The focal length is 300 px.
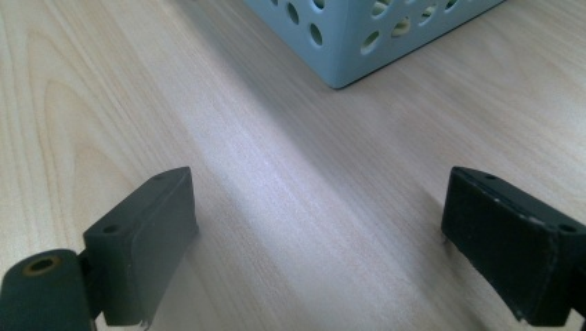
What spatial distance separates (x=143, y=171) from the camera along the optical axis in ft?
0.48

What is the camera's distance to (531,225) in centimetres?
6.7

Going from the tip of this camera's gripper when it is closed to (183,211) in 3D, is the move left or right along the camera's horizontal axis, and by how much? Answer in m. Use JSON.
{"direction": "left", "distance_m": 0.042}

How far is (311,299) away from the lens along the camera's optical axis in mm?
120

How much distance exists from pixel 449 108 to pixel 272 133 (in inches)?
3.85

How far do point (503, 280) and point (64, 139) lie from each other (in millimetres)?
195

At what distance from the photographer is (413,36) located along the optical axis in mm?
172

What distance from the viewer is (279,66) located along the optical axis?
0.18 m

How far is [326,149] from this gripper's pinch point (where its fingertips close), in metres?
0.04

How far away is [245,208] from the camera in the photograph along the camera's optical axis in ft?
0.45

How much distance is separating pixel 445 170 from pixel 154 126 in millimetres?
151

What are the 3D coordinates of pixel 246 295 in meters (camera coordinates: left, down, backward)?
(0.018, 0.053, -0.120)

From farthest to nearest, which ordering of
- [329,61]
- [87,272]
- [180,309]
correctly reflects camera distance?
[329,61]
[180,309]
[87,272]

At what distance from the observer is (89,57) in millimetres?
183

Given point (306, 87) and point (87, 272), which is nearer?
point (87, 272)

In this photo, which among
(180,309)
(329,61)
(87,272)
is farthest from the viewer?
(329,61)

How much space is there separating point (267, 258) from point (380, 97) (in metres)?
0.11

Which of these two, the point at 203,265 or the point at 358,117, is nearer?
the point at 203,265

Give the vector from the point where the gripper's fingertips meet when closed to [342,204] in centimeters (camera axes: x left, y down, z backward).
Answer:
(-1.4, 1.2, -2.6)

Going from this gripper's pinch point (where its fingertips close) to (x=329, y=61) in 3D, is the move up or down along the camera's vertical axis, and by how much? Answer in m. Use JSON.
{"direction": "up", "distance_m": 0.061}

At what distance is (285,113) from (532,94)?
0.14m

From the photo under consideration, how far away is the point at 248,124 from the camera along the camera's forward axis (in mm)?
159

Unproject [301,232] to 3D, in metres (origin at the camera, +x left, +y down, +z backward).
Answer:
(-0.004, 0.030, -0.132)

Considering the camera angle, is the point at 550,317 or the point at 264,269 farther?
the point at 264,269

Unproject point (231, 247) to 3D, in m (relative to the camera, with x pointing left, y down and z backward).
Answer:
(0.026, 0.036, -0.129)

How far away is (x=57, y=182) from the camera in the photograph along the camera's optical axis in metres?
0.14

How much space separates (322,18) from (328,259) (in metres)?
0.11
